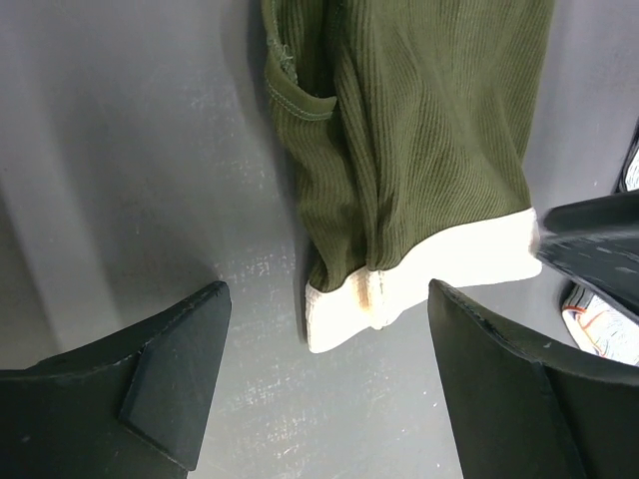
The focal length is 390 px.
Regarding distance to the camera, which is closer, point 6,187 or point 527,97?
point 6,187

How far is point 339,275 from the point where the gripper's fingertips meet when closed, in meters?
0.015

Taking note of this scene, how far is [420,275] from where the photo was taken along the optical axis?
7.12 inches

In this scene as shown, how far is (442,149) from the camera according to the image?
0.534 feet

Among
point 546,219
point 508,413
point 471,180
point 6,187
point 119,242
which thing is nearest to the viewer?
point 508,413

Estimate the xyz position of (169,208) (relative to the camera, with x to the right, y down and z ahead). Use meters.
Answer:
(-0.052, -0.011, 0.131)

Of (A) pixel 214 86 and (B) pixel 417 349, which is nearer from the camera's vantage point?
(A) pixel 214 86

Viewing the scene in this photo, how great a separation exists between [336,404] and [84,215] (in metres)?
0.157

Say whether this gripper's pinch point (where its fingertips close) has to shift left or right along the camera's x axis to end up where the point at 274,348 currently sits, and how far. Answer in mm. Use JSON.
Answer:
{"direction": "left", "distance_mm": 24}

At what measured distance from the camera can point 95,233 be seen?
0.121 meters

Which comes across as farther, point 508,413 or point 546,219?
point 546,219

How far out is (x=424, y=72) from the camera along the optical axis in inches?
5.95

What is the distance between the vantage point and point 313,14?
12.3 centimetres

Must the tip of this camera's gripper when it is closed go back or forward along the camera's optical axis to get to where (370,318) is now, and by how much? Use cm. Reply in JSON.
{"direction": "forward", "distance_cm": 3.0}

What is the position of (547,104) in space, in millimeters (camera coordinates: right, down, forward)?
(133, -81, 230)

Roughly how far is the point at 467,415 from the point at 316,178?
0.088 metres

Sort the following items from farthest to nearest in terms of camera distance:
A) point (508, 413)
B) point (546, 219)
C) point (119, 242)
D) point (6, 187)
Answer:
point (546, 219)
point (119, 242)
point (6, 187)
point (508, 413)

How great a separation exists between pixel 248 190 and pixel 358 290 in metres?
0.065

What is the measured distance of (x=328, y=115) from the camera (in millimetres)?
131

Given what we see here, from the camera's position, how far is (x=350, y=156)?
0.141 m

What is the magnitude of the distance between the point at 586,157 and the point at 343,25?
23.6 cm

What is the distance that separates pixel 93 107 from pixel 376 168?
0.093m

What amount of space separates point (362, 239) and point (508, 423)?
0.299 ft

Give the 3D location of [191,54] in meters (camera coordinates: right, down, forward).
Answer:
(-0.041, -0.058, 0.120)

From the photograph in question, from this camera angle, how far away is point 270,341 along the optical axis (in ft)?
0.568

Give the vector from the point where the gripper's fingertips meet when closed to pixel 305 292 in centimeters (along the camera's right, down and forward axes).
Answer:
(-1.0, 0.4, 2.5)

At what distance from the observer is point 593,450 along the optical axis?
0.058m
